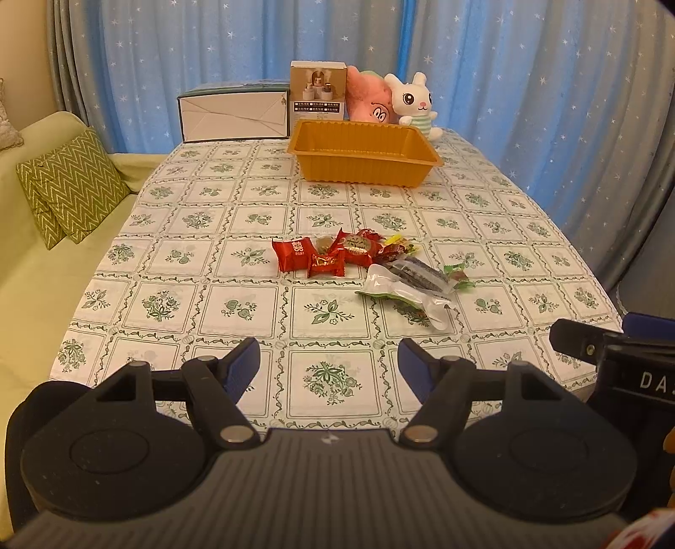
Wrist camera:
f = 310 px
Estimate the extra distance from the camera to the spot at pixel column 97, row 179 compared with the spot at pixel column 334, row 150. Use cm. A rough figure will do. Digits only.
31
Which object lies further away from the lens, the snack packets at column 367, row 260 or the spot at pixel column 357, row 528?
snack packets at column 367, row 260
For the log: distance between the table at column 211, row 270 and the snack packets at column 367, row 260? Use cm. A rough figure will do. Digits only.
20
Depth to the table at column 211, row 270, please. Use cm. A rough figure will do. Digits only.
39
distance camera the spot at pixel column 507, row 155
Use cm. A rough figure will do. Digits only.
96
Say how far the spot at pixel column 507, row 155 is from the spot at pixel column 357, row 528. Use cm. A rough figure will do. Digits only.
121
